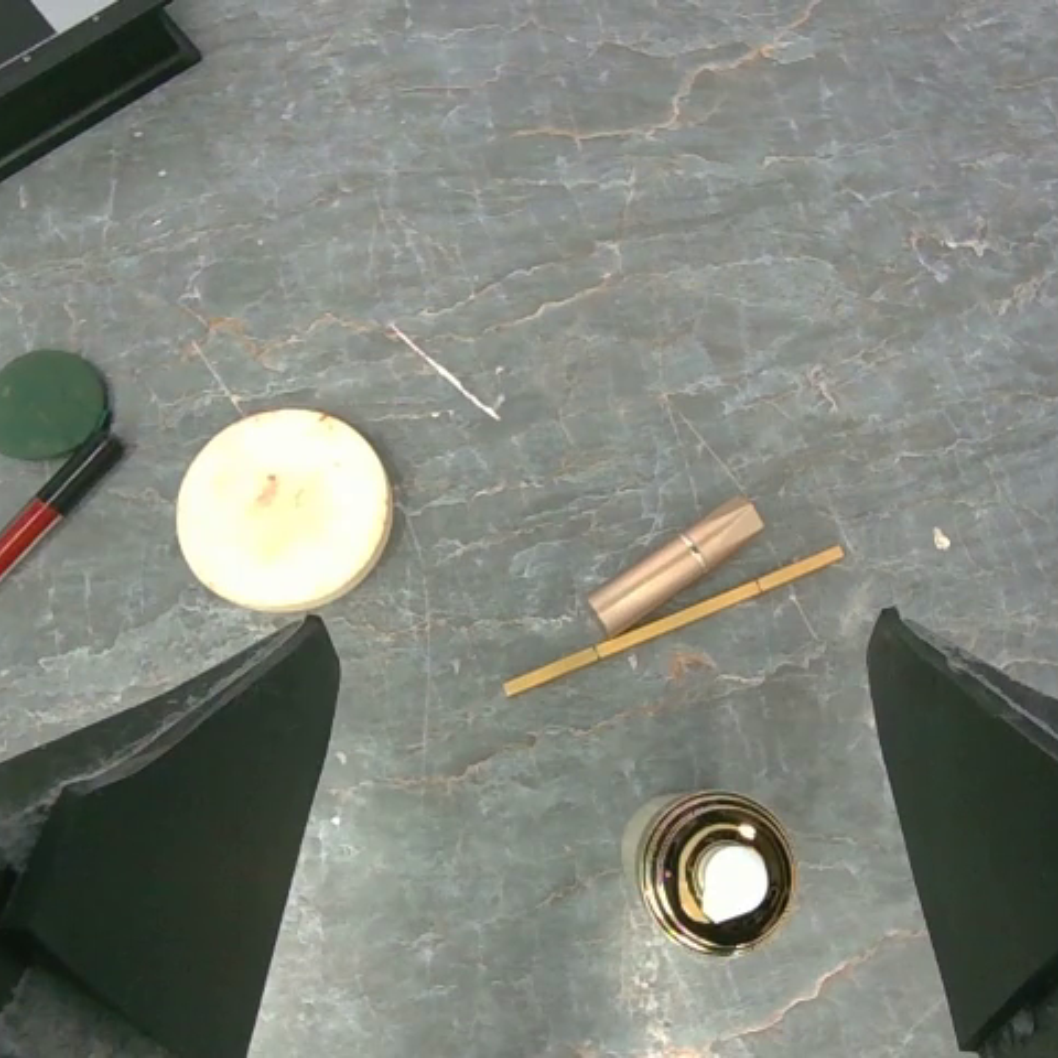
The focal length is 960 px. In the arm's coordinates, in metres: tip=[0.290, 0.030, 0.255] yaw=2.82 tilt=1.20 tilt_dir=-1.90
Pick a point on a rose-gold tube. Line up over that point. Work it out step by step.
Rose-gold tube: at (688, 556)
Going straight down, the gripper lands at: (590, 759)
Gap right in the image ~ 0.039 m
Gap up in the image ~ 0.079 m
Image right, in the arm's axes = (cos(yaw), sin(yaw)) = (cos(2.82), sin(2.82)) = (-0.949, 0.316)
Image up, in the arm's axes = (-sin(yaw), cos(yaw)) = (-0.316, -0.949)
Move = gap right * image right + gap up * image up = 0.039 * (-0.949, 0.316) + 0.079 * (-0.316, -0.949) = (-0.062, -0.063) m
Goal = tip + move = (0.290, 0.030) + (-0.062, -0.063) = (0.228, -0.033) m
Distance to move = sqrt((-0.062)**2 + (-0.063)**2) = 0.088 m
Lined up to begin with (within 0.02 m)? 0.088 >= 0.02, so no
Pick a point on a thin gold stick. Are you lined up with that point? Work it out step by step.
Thin gold stick: at (818, 560)
Going straight down, the gripper lands at: (590, 759)
Gap right in the image ~ 0.096 m
Gap up in the image ~ 0.083 m
Image right, in the arm's axes = (cos(yaw), sin(yaw)) = (cos(2.82), sin(2.82)) = (-0.949, 0.316)
Image up, in the arm's axes = (-sin(yaw), cos(yaw)) = (-0.316, -0.949)
Move = gap right * image right + gap up * image up = 0.096 * (-0.949, 0.316) + 0.083 * (-0.316, -0.949) = (-0.117, -0.048) m
Goal = tip + move = (0.290, 0.030) + (-0.117, -0.048) = (0.173, -0.018) m
Distance to move = sqrt((-0.117)**2 + (-0.048)**2) = 0.126 m
Lined up (within 0.02 m)? 0.126 >= 0.02, so no
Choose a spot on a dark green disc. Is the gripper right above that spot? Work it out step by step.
Dark green disc: at (47, 397)
Going straight down, the gripper lands at: (590, 759)
Gap right in the image ~ -0.239 m
Gap up in the image ~ 0.151 m
Image right, in the arm's axes = (cos(yaw), sin(yaw)) = (cos(2.82), sin(2.82)) = (-0.949, 0.316)
Image up, in the arm's axes = (-sin(yaw), cos(yaw)) = (-0.316, -0.949)
Move = gap right * image right + gap up * image up = -0.239 * (-0.949, 0.316) + 0.151 * (-0.316, -0.949) = (0.179, -0.219) m
Goal = tip + move = (0.290, 0.030) + (0.179, -0.219) = (0.469, -0.189) m
Distance to move = sqrt(0.179**2 + (-0.219)**2) = 0.283 m
Lined up (within 0.02 m)? 0.283 >= 0.02, so no
